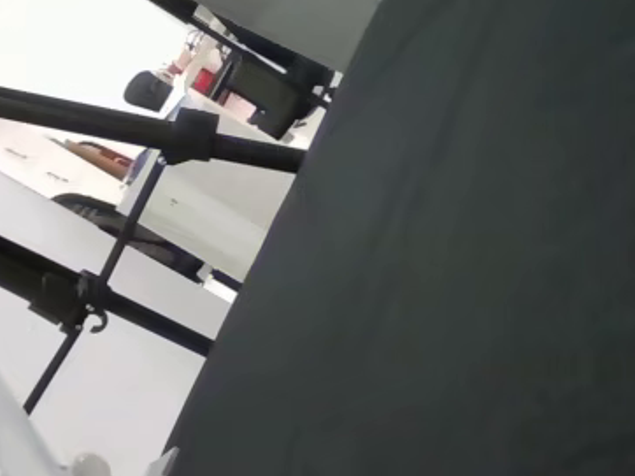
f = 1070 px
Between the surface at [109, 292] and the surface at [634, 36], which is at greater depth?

surface at [109, 292]

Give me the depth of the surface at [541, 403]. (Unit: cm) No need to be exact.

24

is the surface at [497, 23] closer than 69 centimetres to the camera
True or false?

True

